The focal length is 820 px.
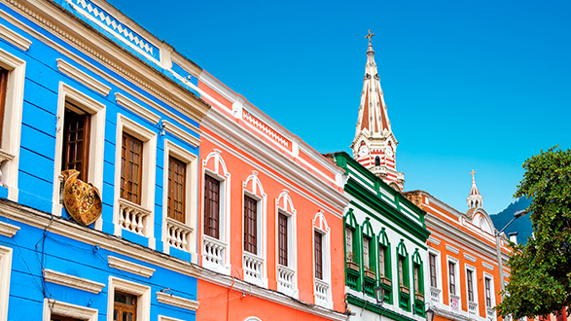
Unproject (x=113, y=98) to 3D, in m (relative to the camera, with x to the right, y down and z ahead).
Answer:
(-2.85, -1.02, 13.59)

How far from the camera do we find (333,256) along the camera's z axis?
21.1 metres

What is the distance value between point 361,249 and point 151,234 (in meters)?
9.91

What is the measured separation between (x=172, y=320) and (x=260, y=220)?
4.20 metres

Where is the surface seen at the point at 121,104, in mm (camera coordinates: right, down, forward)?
(-2756, -937, 13746)

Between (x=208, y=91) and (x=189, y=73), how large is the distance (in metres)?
0.74

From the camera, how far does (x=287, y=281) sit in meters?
18.6

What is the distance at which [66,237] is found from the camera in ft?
39.4

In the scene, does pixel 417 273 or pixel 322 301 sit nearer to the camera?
pixel 322 301

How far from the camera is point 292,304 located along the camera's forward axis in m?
18.3

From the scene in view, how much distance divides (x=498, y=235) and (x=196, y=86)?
18.9 metres

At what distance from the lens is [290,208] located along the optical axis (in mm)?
19262

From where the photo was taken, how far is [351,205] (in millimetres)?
22647

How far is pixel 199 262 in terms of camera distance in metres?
15.1

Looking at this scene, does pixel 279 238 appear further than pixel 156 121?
Yes

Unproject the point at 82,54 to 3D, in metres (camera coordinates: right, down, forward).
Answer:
(-3.22, -1.67, 12.99)

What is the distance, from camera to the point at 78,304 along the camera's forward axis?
12.0m

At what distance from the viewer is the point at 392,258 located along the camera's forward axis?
975 inches

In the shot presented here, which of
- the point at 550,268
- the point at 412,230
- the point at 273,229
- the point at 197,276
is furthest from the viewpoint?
the point at 412,230

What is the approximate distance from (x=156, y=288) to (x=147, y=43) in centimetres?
440

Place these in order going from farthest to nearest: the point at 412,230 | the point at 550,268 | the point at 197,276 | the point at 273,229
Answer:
1. the point at 412,230
2. the point at 550,268
3. the point at 273,229
4. the point at 197,276

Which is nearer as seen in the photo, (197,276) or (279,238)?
(197,276)

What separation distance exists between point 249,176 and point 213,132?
163 centimetres
